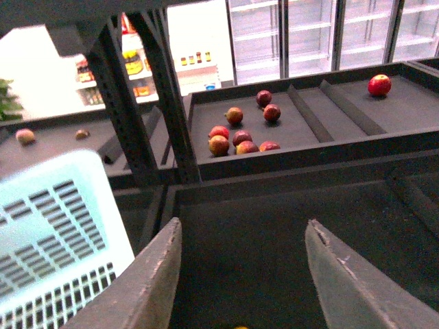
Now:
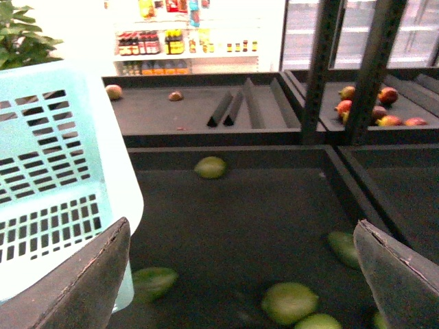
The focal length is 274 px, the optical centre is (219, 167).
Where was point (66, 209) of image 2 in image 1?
[87, 281]
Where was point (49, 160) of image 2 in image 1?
[65, 240]
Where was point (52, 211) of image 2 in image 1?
[74, 285]
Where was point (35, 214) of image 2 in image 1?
[58, 290]
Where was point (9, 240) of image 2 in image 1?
[36, 320]
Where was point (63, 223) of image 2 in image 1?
[85, 297]
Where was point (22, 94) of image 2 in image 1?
[34, 189]
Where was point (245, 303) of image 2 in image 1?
out of view
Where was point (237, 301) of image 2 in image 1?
out of view
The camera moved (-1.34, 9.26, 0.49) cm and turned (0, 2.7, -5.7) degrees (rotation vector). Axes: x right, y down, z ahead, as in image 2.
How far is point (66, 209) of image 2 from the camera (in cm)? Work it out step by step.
Same point in image 1: (87, 281)
Lens distortion: small
With the camera's turn undone = (87, 281) rotated by (0, -2.7, 5.7) degrees = (60, 269)
Parallax in y = 269 - 209 = 60 px
Pixels from centre = 269 - 167 = 102 px
Depth = (focal length * move down - pixels from centre * move ahead) / parallax = (274 * 9.26 - 102 * 0.49) / 60 = (2537.24 - 49.98) / 60 = 2487.26 / 60 = 41.5 cm
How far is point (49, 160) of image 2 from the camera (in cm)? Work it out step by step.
Same point in image 1: (65, 240)
Lens distortion: small
With the camera's turn undone = (65, 240) rotated by (0, -2.7, 5.7) degrees = (41, 225)
Parallax in y = 225 - 160 = 65 px
Pixels from centre = 225 - 167 = 58 px
Depth = (focal length * move down - pixels from centre * move ahead) / parallax = (274 * 9.26 - 58 * 0.49) / 65 = (2537.24 - 28.42) / 65 = 2508.82 / 65 = 38.6 cm
